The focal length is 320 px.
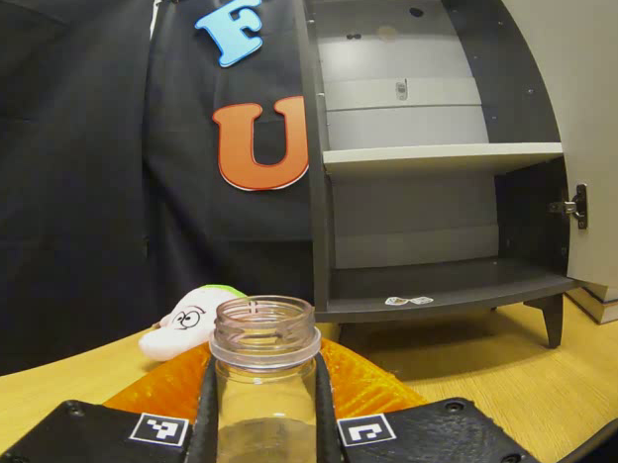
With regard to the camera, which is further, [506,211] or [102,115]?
[102,115]

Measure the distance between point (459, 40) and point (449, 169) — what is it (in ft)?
1.429

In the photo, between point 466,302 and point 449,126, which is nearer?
point 466,302

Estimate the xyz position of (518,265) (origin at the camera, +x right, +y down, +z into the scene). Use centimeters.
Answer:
(37.1, 7.9, 47.0)

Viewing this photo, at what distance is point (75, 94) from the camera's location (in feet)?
2.158

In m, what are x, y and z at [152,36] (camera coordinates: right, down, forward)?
(-0.593, -0.851, 0.889)

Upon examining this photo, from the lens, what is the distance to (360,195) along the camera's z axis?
61.2cm

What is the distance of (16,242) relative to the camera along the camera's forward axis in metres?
0.561

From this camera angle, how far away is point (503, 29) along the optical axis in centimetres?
35.9

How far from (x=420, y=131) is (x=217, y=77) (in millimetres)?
692

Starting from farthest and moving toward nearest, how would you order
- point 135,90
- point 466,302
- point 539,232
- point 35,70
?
point 135,90 > point 35,70 > point 539,232 > point 466,302

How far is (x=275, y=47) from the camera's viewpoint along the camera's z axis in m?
0.851

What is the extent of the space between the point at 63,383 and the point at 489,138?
95.6 cm

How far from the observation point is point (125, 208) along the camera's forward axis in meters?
0.839

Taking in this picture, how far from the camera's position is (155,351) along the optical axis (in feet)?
1.443

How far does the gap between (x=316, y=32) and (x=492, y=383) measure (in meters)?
0.862

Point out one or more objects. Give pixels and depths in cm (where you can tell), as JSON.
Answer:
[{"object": "clear bottle", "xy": [264, 422]}, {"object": "wooden table", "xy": [534, 393]}, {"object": "dark grey cabinet", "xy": [425, 136], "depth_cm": 59.6}]

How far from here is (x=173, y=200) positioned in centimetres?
89.6
